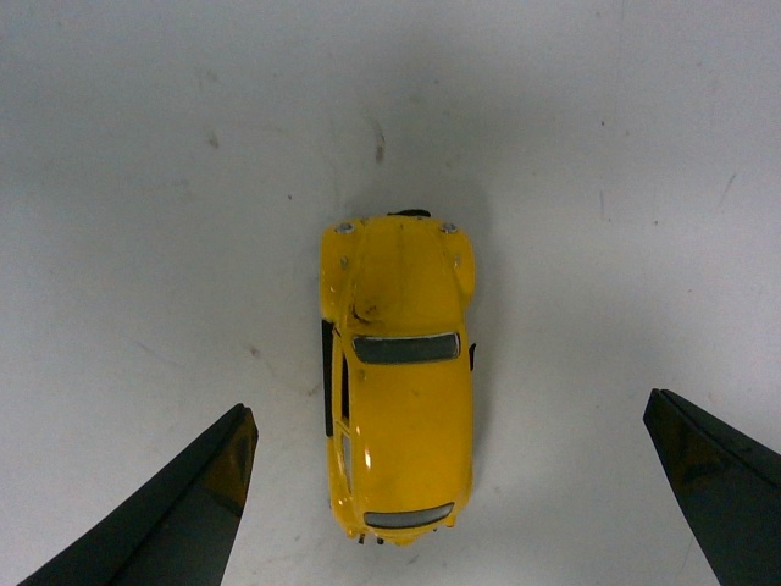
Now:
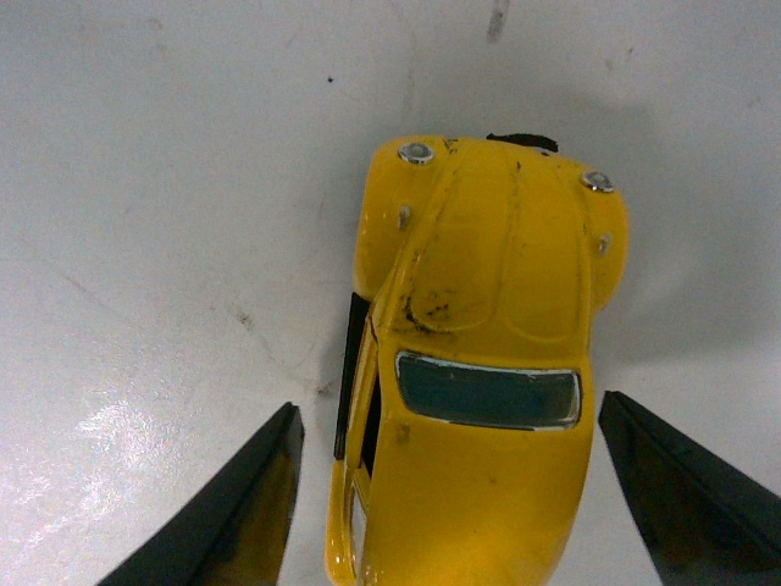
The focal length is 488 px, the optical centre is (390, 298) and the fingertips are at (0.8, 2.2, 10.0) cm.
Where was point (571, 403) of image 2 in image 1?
[454, 347]
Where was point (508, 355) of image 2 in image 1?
[415, 328]
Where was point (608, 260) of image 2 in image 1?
[462, 269]
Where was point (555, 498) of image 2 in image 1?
[454, 399]
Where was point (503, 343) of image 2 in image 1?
[411, 322]
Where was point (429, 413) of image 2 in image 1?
[374, 363]
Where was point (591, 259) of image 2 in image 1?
[451, 269]
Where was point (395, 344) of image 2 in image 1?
[350, 333]
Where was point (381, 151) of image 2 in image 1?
[325, 230]
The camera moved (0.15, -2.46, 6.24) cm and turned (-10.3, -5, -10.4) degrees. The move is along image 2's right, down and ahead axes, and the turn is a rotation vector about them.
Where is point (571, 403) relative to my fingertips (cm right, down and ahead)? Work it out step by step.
Match in image 1: (454, 347)
Lens distortion: small
Corrected for the turn = (454, 347) rotated by (10.3, 5, 10.4) degrees = (495, 274)
Parallax in y = 274 - 403 = -129 px
Pixels from centre = 274 - 298 = -24 px
Depth = (focal length * move down - pixels from centre * move ahead) / parallax = (488 * (-2.46) - (-24) * 6.24) / (-129) = (-1200.48 - (-149.76)) / (-129) = -1050.72 / (-129) = 8.1 cm
Right of the camera = (x - centre x) * depth / focal length = (571 - 390) * 8.1 / 488 = 3.0 cm
Down from the camera = (y - centre y) * depth / focal length = (403 - 298) * 8.1 / 488 = 1.7 cm
Offset = (right, down, depth) - fingertips = (3.0, 1.7, 8.1) - (0.8, 2.2, 10.0) = (2.2, -0.5, -1.9) cm
Between the fingers? maybe
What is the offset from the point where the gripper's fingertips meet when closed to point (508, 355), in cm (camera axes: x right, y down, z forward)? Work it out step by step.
Match in image 1: (415, 328)
Lens distortion: small
Corrected for the turn = (415, 328) rotated by (10.3, 5, 10.4) degrees = (460, 248)
Parallax in y = 248 - 355 = -107 px
Pixels from centre = 248 - 298 = -50 px
Depth = (focal length * move down - pixels from centre * move ahead) / parallax = (488 * (-2.46) - (-50) * 6.24) / (-107) = (-1200.48 - (-312)) / (-107) = -888.48 / (-107) = 8.3 cm
Right of the camera = (x - centre x) * depth / focal length = (508 - 390) * 8.3 / 488 = 2.0 cm
Down from the camera = (y - centre y) * depth / focal length = (355 - 298) * 8.3 / 488 = 1.0 cm
Offset = (right, down, depth) - fingertips = (2.0, 1.0, 8.3) - (0.8, 2.2, 10.0) = (1.2, -1.2, -1.7) cm
Between the fingers? no
